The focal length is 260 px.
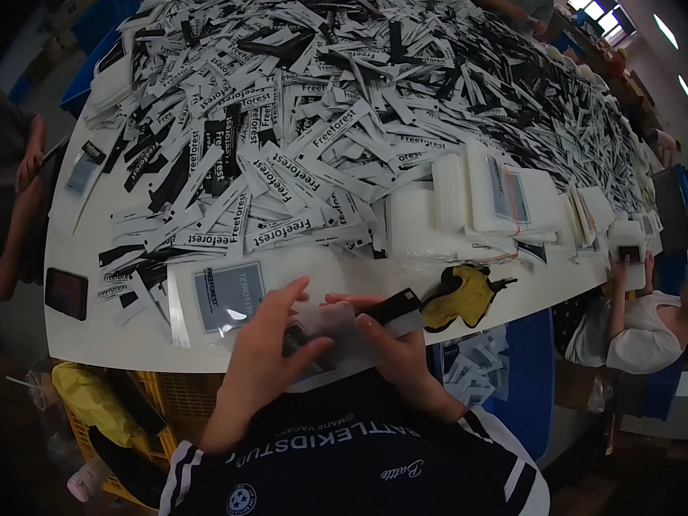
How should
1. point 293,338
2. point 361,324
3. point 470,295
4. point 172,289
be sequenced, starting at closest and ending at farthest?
point 361,324 → point 293,338 → point 172,289 → point 470,295

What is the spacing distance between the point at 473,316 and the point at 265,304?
33.3cm

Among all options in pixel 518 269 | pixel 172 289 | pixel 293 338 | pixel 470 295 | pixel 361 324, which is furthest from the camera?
pixel 518 269

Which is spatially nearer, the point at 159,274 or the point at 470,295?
the point at 159,274

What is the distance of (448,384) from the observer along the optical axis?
29.15 inches

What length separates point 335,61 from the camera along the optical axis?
1.178 feet

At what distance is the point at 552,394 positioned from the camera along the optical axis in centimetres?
52.1

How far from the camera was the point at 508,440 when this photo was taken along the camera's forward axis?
0.738ft

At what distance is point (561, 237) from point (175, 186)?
2.137 feet

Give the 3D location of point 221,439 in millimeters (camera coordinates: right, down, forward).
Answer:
(-143, 208, 226)

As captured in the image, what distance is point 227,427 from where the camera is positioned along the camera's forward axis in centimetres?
22.0

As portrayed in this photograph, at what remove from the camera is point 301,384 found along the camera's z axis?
304 mm

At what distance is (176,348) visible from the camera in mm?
324

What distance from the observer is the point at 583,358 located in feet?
1.837

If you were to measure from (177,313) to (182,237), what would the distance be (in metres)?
0.109

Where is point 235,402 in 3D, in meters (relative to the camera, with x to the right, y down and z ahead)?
(-0.107, 0.141, 0.213)

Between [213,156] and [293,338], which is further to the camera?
[213,156]

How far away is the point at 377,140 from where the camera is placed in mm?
366

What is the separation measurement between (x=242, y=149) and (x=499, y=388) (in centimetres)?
105.0

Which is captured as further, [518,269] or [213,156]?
[518,269]

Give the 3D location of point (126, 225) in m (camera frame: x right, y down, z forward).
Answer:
(-0.368, -0.053, 0.330)

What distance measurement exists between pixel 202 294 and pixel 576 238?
24.27 inches

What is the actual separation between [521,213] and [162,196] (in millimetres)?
543
